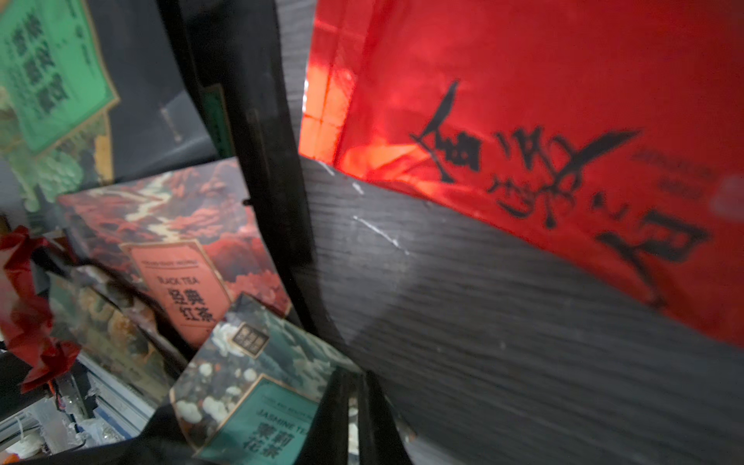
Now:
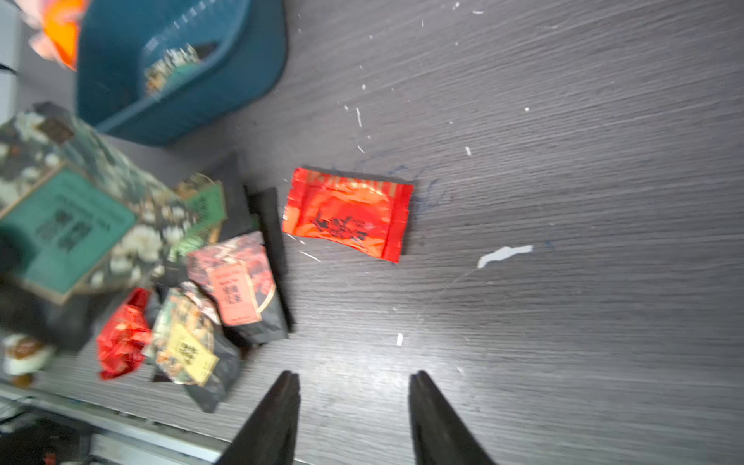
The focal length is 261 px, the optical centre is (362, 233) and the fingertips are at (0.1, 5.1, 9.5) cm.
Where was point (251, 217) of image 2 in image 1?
[199, 98]
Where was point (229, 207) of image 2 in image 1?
[119, 63]
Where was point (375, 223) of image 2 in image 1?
out of view
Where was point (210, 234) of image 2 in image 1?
[94, 153]
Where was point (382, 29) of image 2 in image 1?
out of view
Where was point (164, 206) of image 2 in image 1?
out of view
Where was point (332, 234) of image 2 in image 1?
[497, 201]
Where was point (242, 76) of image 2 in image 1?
out of view
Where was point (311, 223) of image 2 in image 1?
[406, 142]
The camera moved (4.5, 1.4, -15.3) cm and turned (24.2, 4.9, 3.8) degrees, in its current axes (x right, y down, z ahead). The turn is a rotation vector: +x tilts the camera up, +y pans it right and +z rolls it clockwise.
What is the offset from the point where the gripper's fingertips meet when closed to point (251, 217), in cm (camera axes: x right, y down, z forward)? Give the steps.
In image 1: (199, 98)
Lens distortion: small
Corrected for the turn = (199, 98) rotated by (-24.2, -4.9, -3.8) degrees = (181, 226)
Parallax in x = 181 - 251 = -70 px
Pixels from centre = 181 - 362 = -181 px
Depth = (focal length * move right - pixels from centre * move ahead) / parallax = (261 * 4.5 - (-181) * (-15.3)) / (-70) = (1174.5 - 2769.3) / (-70) = -1594.8 / (-70) = 22.8 cm
Right of the camera = (x - centre x) * depth / focal length = (251 - 362) * 22.8 / 261 = -9.7 cm
Down from the camera = (y - centre y) * depth / focal length = (217 - 233) * 22.8 / 261 = -1.4 cm
Offset = (right, down, depth) - fingertips = (-9.7, -1.4, 22.8) - (0.1, 5.1, 9.5) = (-9.8, -6.5, 13.3) cm
Between the fingers? no
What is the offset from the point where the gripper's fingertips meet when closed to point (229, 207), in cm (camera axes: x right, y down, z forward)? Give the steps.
In image 1: (119, 63)
Lens distortion: small
Corrected for the turn = (119, 63) rotated by (-24.2, -4.9, -3.8) degrees = (109, 200)
Parallax in x = 109 - 229 = -120 px
Pixels from centre = 109 - 362 = -253 px
Depth = (focal length * move right - pixels from centre * move ahead) / parallax = (261 * 4.5 - (-253) * (-15.3)) / (-120) = (1174.5 - 3870.9) / (-120) = -2696.4 / (-120) = 22.5 cm
Right of the camera: about -11.4 cm
Down from the camera: about -2.1 cm
Offset = (right, down, depth) - fingertips = (-11.4, -2.1, 22.5) - (0.1, 5.1, 9.5) = (-11.5, -7.2, 13.0) cm
Between the fingers? no
